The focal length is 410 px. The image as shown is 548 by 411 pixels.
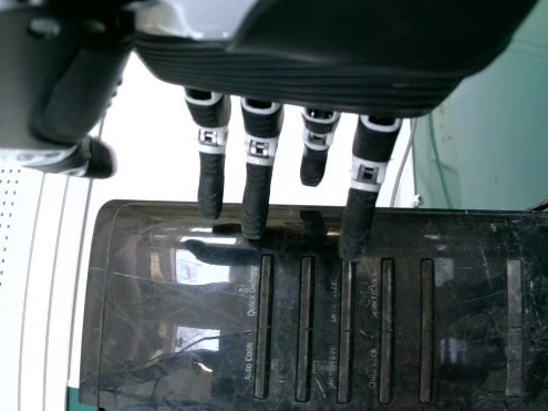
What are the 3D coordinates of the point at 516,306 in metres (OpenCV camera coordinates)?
(0.111, 0.048, 0.163)

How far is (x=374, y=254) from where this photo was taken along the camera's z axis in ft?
0.581

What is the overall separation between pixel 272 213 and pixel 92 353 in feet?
0.362

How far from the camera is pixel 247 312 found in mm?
174

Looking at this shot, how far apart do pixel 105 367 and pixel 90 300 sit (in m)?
0.033

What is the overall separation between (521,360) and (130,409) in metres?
0.181

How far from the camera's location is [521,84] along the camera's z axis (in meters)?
0.265

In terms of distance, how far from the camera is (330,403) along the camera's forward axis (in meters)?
0.161

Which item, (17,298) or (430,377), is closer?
(430,377)

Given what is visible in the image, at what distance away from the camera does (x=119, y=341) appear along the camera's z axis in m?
0.175

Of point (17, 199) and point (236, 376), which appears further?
point (17, 199)

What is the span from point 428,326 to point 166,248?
0.124 metres

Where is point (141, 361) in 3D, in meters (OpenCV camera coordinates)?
(-0.061, 0.072, 0.172)

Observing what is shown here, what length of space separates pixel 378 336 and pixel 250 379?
0.058 m

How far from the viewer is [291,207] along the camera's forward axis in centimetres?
19.1

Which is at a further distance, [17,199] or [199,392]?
[17,199]

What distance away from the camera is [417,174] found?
23.62 inches

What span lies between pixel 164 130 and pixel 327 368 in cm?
67.9

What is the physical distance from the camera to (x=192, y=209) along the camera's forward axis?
0.195 m

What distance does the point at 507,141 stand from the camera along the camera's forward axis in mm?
295

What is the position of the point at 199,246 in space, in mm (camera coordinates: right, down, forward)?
(-34, 19, 186)
